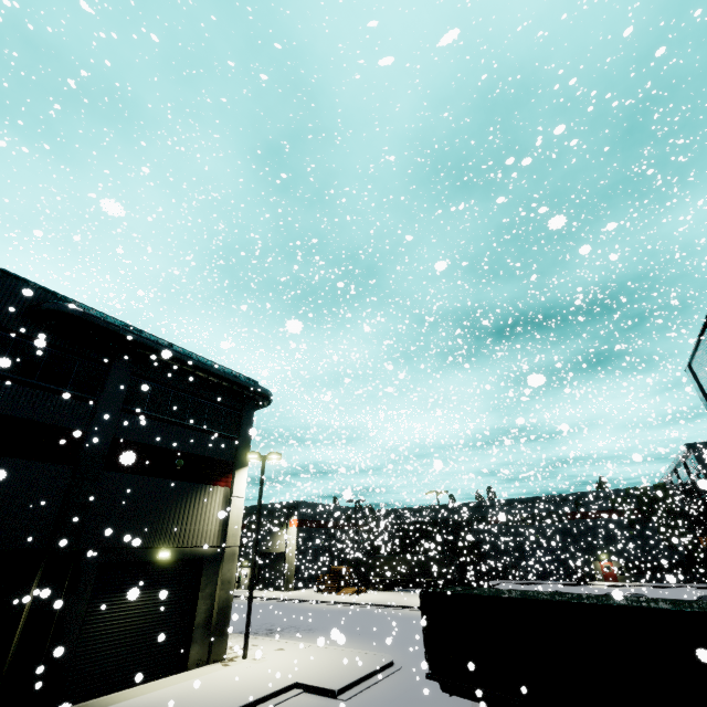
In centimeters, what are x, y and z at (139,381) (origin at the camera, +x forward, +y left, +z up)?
(1800, 1088, -143)

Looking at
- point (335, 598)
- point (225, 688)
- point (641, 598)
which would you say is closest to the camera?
point (641, 598)

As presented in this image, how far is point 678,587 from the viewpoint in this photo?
4062cm

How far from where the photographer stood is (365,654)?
1766cm

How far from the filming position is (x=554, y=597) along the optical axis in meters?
9.67

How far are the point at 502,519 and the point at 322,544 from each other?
184ft

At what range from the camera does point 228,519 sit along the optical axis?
19.7 m

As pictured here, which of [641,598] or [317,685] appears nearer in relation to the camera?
[641,598]

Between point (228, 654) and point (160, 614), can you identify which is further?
point (228, 654)

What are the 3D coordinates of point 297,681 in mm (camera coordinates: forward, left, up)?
(14320, 2260, -13269)

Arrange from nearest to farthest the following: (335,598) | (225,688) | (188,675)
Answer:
1. (225,688)
2. (188,675)
3. (335,598)

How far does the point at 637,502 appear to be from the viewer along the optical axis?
47.2 metres

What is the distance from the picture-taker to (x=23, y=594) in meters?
12.4

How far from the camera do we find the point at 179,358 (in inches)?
736

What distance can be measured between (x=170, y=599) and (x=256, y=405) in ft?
37.0

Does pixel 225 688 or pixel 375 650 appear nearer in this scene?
pixel 225 688

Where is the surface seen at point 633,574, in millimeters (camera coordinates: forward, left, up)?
(44750, -35450, -28039)

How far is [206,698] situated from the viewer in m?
12.8

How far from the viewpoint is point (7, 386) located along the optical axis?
44.7 ft

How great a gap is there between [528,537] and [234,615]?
55.9 m

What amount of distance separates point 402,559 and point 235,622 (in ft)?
80.9

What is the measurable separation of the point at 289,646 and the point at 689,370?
30.4 metres

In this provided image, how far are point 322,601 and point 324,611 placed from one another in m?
5.13
